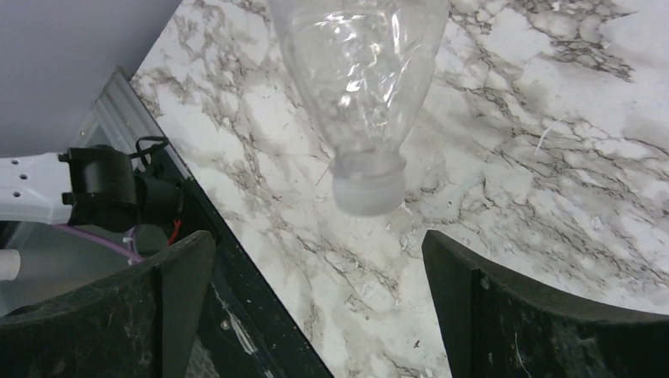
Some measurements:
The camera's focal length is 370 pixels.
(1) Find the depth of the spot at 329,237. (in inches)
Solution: Estimated at 15.8 in.
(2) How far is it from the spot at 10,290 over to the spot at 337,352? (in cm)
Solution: About 71.4 cm apart.
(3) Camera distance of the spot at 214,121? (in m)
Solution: It's 0.506 m away.
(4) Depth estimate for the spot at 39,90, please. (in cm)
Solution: The depth is 57.9 cm.
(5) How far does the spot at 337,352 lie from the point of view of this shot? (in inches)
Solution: It's 14.9 in away.
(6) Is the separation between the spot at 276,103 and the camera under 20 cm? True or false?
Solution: false
